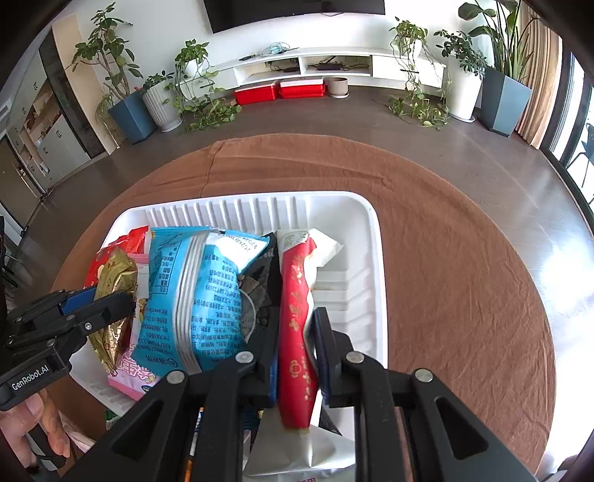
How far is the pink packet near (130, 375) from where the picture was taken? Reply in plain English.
From the lens, the pink packet near (130, 375) is about 10.6 centimetres away.

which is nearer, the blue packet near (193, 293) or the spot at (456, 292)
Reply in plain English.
Checking the blue packet near (193, 293) against the spot at (456, 292), the one with less depth is the blue packet near (193, 293).

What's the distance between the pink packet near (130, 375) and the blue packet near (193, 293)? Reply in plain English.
A string stretched from the pink packet near (130, 375) to the blue packet near (193, 293) would measure 9.4 centimetres.

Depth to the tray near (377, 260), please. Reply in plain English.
The tray near (377, 260) lies at roughly 13.2 centimetres from the camera.

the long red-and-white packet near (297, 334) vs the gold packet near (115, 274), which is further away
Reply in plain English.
Checking the long red-and-white packet near (297, 334) against the gold packet near (115, 274), the farther from the camera turns out to be the gold packet.

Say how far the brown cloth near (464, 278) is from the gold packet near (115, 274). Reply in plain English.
The actual distance between the brown cloth near (464, 278) and the gold packet near (115, 274) is close to 26.5 centimetres.

